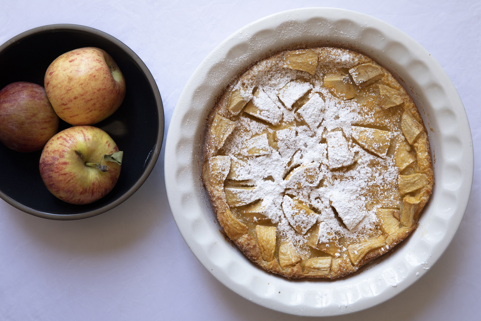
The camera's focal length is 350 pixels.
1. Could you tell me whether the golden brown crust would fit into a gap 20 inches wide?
yes
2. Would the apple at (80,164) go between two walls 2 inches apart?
no
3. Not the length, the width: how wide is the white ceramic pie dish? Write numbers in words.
eleven inches
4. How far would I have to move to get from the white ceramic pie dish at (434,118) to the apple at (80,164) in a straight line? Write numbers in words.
thirteen inches
